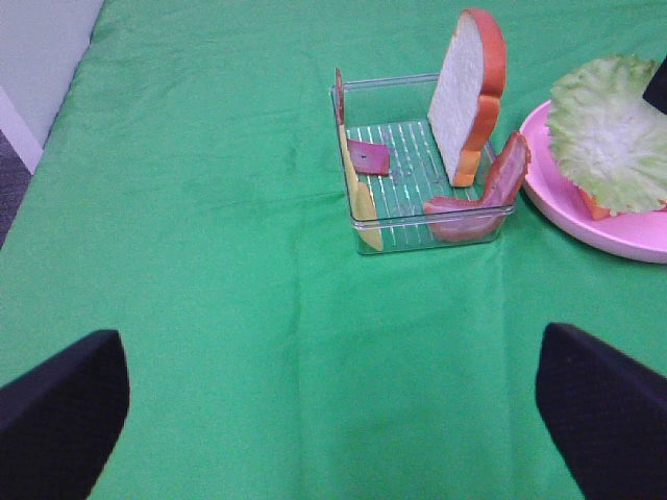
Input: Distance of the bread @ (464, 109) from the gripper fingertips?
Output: approx. 0.371m
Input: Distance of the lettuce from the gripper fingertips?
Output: approx. 0.384m
